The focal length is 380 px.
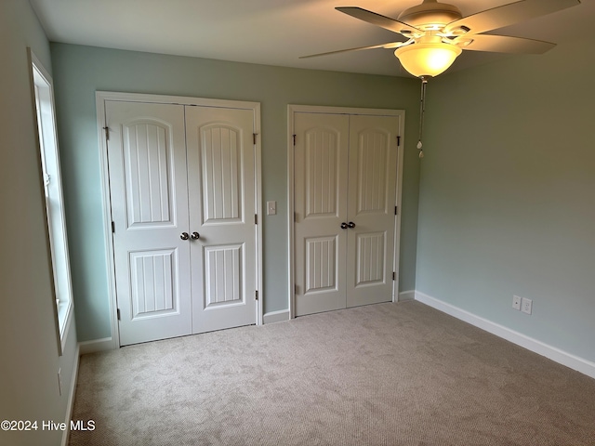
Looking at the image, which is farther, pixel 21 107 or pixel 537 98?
pixel 537 98

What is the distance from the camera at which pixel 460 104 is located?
3.66m

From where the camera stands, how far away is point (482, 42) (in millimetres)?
1855

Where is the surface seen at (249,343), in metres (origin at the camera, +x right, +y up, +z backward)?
(-0.41, -1.04, -3.29)

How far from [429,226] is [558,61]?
188 cm

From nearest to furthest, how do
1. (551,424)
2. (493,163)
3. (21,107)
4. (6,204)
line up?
(6,204) → (21,107) → (551,424) → (493,163)

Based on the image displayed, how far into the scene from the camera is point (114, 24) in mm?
2426

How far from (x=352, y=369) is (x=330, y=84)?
8.43ft

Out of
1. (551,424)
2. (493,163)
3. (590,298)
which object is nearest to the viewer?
(551,424)

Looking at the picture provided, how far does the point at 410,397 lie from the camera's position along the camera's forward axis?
2520 mm

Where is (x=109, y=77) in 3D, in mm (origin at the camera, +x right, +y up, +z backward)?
(-1443, 1115, -2920)

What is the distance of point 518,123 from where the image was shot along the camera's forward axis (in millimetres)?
3148

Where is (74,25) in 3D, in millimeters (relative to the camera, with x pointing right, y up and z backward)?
(-1420, 1260, -2430)

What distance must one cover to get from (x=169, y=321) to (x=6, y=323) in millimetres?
2078

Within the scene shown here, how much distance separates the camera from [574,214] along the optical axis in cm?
279

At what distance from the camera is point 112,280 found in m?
3.10

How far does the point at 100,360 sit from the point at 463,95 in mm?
3922

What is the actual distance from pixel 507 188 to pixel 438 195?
0.80 metres

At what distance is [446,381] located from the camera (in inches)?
106

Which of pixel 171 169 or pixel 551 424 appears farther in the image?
pixel 171 169

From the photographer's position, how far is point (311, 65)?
3.43 metres

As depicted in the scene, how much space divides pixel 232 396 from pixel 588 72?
3.31 metres

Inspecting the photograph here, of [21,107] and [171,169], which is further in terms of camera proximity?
[171,169]
